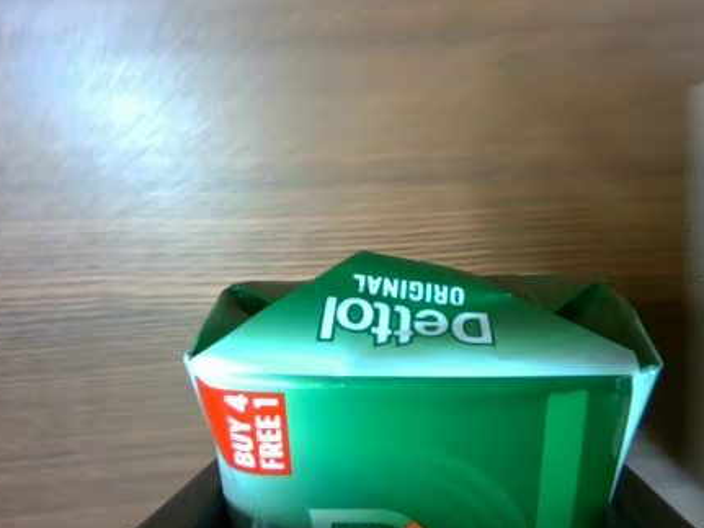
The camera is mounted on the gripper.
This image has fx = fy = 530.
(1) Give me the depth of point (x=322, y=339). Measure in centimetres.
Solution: Looks like 6.3 centimetres.
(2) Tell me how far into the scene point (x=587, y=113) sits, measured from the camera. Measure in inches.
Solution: Looks like 7.7 inches.
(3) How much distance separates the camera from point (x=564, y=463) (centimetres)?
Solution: Its depth is about 6.0 centimetres.
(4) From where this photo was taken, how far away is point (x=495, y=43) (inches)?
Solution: 7.6 inches or so.
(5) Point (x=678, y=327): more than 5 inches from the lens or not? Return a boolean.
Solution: true
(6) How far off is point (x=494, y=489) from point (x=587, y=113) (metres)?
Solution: That's roughly 0.174 metres.
